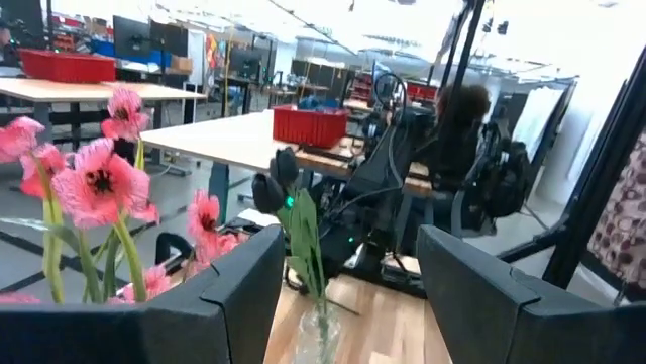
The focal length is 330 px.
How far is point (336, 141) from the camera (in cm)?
226.7
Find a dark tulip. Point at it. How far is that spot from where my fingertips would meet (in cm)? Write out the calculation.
Where the fingertips would meet: pixel (355, 242), depth: about 11.0 cm
Dark tulip: pixel (265, 187), depth: about 35.9 cm
Forward = object depth - fingertip depth = 35.9 - 11.0 = 24.9 cm
Right of the fingertips: about -7.5 cm
Down from the fingertips: about -1.6 cm
Total distance = sqrt(forward^2 + right^2 + down^2) = sqrt(24.9^2 + (-7.5)^2 + (-1.6)^2) = 26.1 cm
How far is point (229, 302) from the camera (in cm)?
6.0
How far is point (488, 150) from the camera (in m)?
1.792
